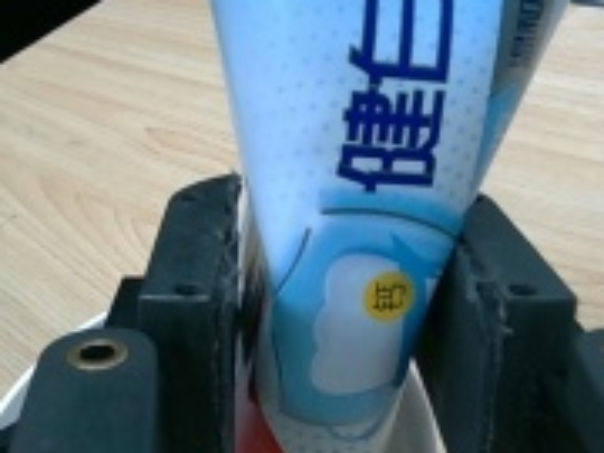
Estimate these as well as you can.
depth at the spot at pixel (x=330, y=28):
70 millimeters
the spot at pixel (x=551, y=119) distance to camera:
322 millimeters
depth order the spot at pixel (x=471, y=5) vs the spot at pixel (x=55, y=253) - farther:
The spot at pixel (x=55, y=253)
camera distance the spot at pixel (x=139, y=145) minus the spot at pixel (x=276, y=313):
283 millimeters
the spot at pixel (x=582, y=58) observed depth:
350 millimeters
line length the spot at pixel (x=276, y=313) to the spot at pixel (x=330, y=28):
32 millimeters
